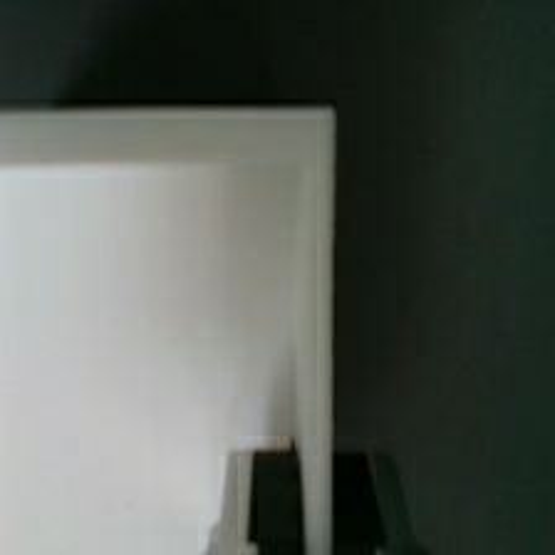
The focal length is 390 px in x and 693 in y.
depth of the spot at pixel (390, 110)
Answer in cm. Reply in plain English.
The spot at pixel (390, 110) has a depth from the camera of 17.2 centimetres.
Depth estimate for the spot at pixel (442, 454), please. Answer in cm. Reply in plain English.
Measured from the camera, the spot at pixel (442, 454) is 19.3 centimetres away.
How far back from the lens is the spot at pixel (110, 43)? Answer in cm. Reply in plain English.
From the lens, the spot at pixel (110, 43) is about 16.7 centimetres away.
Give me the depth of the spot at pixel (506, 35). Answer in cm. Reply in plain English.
The range from the camera to the spot at pixel (506, 35) is 17.1 centimetres.
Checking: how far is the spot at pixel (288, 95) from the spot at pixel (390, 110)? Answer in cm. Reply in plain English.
Measured point to point, the spot at pixel (288, 95) and the spot at pixel (390, 110) are 4.5 centimetres apart.
